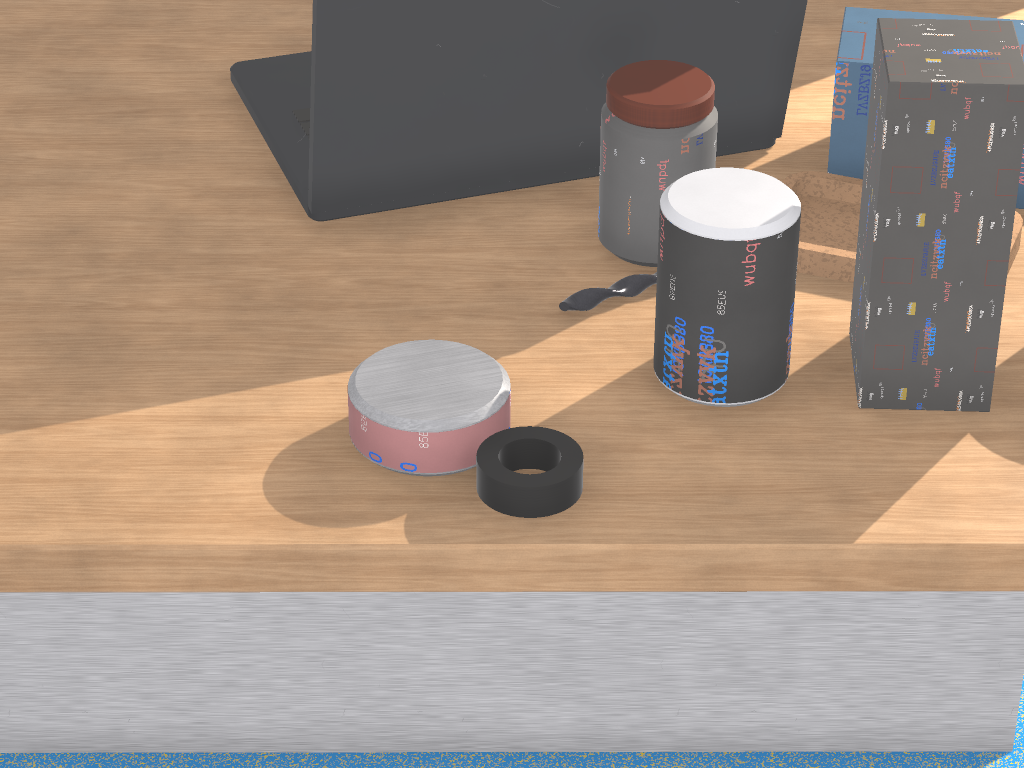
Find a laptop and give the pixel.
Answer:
(496, 91)

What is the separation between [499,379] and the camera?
133.1 cm

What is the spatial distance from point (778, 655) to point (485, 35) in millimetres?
872

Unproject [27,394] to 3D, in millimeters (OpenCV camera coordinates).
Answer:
(-262, 6, 1381)

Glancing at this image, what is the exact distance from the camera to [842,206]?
1552mm

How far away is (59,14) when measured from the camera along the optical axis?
1.785 meters

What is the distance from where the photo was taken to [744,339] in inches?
52.99

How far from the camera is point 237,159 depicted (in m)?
1.607

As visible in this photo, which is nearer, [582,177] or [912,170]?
[912,170]

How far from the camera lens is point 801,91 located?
168.9 cm

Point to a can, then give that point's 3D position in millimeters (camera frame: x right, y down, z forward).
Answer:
(427, 406), at (-43, 12, 1309)

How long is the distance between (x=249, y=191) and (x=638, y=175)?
0.259 m

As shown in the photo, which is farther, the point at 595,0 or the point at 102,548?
the point at 595,0

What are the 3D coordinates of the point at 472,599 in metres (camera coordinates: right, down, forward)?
(-0.033, 0.182, 2.159)

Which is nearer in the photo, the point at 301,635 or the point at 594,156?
the point at 594,156

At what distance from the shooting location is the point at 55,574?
4.184 feet

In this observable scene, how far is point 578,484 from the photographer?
129.6 centimetres

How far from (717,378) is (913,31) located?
0.682ft

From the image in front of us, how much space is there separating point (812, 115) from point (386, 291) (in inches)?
13.71
